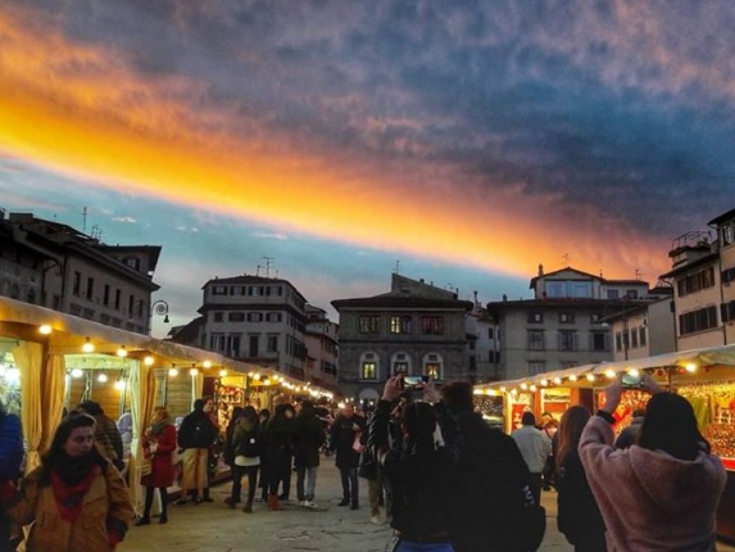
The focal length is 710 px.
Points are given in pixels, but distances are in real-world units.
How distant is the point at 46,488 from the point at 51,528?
0.67 feet

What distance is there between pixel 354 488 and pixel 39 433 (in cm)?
601

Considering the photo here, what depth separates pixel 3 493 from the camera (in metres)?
3.61

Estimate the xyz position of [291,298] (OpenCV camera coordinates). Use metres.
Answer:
(-7.21, 2.14, 66.75)

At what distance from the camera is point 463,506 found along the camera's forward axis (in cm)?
367

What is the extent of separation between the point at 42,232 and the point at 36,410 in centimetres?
3445

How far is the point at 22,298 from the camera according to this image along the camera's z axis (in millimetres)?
36050

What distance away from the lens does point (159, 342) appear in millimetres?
11119

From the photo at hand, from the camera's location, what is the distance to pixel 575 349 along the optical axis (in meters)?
57.6

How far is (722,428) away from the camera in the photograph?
41.9ft

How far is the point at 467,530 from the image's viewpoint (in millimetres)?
3784

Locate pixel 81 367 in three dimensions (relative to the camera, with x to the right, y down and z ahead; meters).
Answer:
(-5.50, 1.76, 13.27)

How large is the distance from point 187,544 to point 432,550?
249 inches

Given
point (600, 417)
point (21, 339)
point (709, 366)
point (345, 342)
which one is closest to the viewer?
point (600, 417)

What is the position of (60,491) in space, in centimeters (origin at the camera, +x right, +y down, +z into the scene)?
(-161, 113, 362)

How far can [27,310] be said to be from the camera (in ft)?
24.7

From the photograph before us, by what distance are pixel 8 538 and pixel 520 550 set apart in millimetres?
2769

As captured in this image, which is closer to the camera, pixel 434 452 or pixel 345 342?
pixel 434 452

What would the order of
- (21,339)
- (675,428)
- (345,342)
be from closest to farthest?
1. (675,428)
2. (21,339)
3. (345,342)

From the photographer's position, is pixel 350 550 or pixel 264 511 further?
pixel 264 511

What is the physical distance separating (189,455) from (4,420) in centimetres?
951

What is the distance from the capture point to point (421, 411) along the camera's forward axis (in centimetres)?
354

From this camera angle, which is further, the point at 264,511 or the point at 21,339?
the point at 264,511
